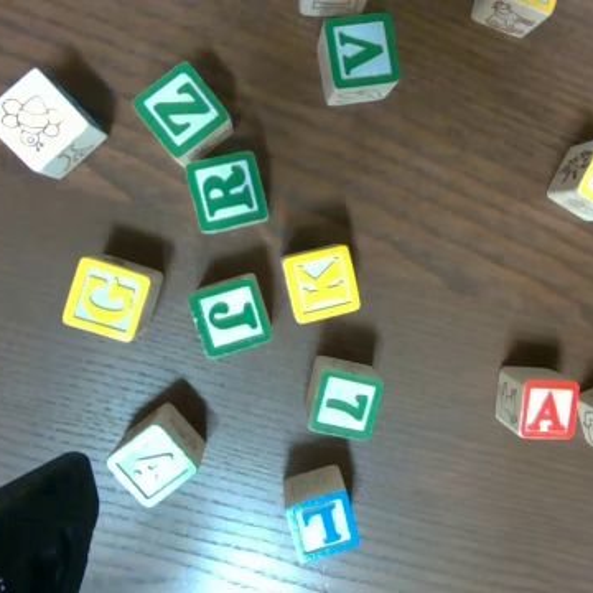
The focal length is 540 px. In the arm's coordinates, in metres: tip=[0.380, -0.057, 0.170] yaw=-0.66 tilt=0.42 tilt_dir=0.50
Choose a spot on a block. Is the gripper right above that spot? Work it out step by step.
Block: at (37, 117)
Where the gripper would land: (285, 336)
Error right in the image ≈ -0.101 m
Error up in the image ≈ 0.095 m
Image right, in the arm's axes = (cos(yaw), sin(yaw)) = (cos(-0.66), sin(-0.66)) = (0.790, -0.613)
Image up, in the arm's axes = (-sin(yaw), cos(yaw)) = (0.613, 0.790)
Move = error right · image right + error up · image up = -0.101 · (0.790, -0.613) + 0.095 · (0.613, 0.790) = (-0.022, 0.137) m
Target = tip + move = (0.380, -0.057) + (-0.022, 0.137) = (0.358, 0.080) m
Length of the move = √((-0.022)² + 0.137²) = 0.139 m
Lined up (within 0.02 m)? 0.139 ≥ 0.02, so no
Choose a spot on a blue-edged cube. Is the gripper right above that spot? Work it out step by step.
Blue-edged cube: at (322, 524)
Where the gripper would land: (285, 336)
Error right in the image ≈ 0.016 m
Error up in the image ≈ -0.085 m
Image right, in the arm's axes = (cos(yaw), sin(yaw)) = (cos(-0.66), sin(-0.66)) = (0.790, -0.613)
Image up, in the arm's axes = (-sin(yaw), cos(yaw)) = (0.613, 0.790)
Move = error right · image right + error up · image up = 0.016 · (0.790, -0.613) + (-0.085) · (0.613, 0.790) = (-0.039, -0.077) m
Target = tip + move = (0.380, -0.057) + (-0.039, -0.077) = (0.341, -0.134) m
Length of the move = √((-0.039)² + (-0.077)²) = 0.086 m
Lined up (within 0.02 m)? 0.086 ≥ 0.02, so no
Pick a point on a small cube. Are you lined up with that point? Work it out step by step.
Small cube: at (157, 455)
Where the gripper would land: (285, 336)
Error right in the image ≈ -0.057 m
Error up in the image ≈ -0.048 m
Image right, in the arm's axes = (cos(yaw), sin(yaw)) = (cos(-0.66), sin(-0.66)) = (0.790, -0.613)
Image up, in the arm's axes = (-sin(yaw), cos(yaw)) = (0.613, 0.790)
Move = error right · image right + error up · image up = -0.057 · (0.790, -0.613) + (-0.048) · (0.613, 0.790) = (-0.074, -0.003) m
Target = tip + move = (0.380, -0.057) + (-0.074, -0.003) = (0.306, -0.060) m
Length of the move = √((-0.074)² + (-0.003)²) = 0.074 m
Lined up (within 0.02 m)? 0.074 ≥ 0.02, so no
